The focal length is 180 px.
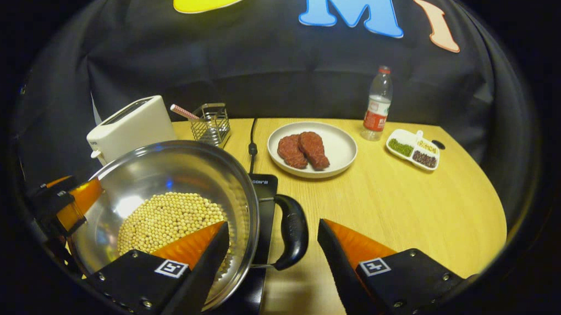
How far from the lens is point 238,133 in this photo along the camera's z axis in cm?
48.3

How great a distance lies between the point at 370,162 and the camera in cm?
38.2

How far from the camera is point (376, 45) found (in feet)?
1.260

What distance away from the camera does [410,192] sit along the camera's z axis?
0.292 metres

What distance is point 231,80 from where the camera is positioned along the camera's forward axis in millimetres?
492

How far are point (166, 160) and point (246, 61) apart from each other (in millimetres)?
411

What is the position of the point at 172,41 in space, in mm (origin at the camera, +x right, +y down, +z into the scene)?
(-345, -427, 370)

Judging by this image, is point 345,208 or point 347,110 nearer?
point 345,208

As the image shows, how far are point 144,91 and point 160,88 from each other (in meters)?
0.072

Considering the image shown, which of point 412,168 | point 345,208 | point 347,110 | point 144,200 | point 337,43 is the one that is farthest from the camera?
point 347,110

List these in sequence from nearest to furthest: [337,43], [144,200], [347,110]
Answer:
1. [144,200]
2. [337,43]
3. [347,110]

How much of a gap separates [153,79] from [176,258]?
0.654 m

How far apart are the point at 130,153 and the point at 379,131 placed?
0.567 metres

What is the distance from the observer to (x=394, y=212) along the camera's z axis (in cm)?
26.2

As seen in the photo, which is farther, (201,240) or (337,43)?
(337,43)

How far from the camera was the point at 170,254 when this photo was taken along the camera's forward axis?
7.8 cm

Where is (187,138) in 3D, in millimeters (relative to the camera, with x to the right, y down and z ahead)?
(-271, -62, 460)

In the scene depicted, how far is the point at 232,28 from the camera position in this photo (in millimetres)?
373

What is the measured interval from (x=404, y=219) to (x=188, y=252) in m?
0.333

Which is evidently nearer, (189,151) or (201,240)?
(201,240)

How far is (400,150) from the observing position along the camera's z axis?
1.283 feet

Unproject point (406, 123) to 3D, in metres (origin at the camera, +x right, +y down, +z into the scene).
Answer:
(0.474, -0.138, 0.527)

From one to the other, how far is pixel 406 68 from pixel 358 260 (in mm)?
651
